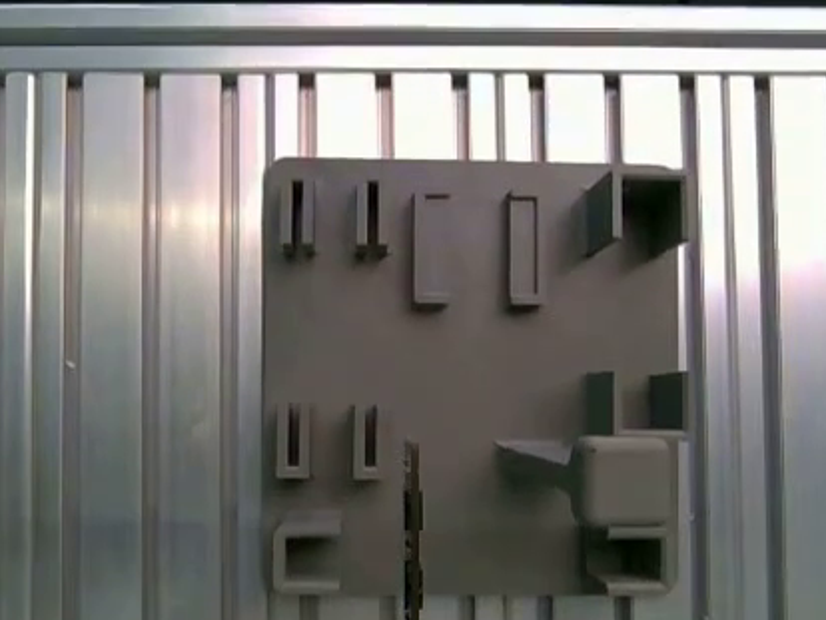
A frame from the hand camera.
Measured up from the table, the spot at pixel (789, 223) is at 0.0cm.
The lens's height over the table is 39.8cm.
